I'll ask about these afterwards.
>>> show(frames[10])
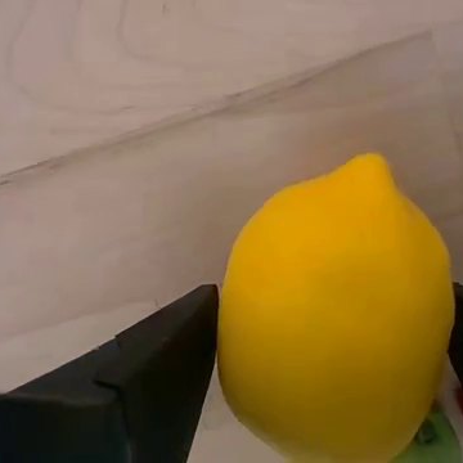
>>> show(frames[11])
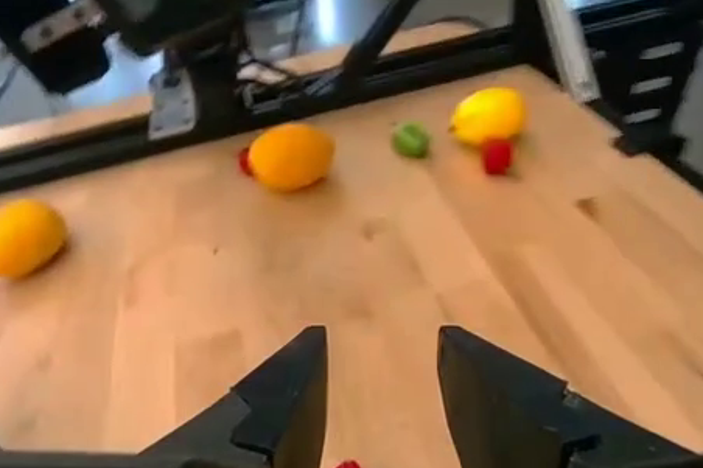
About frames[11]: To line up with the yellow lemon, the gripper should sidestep left.
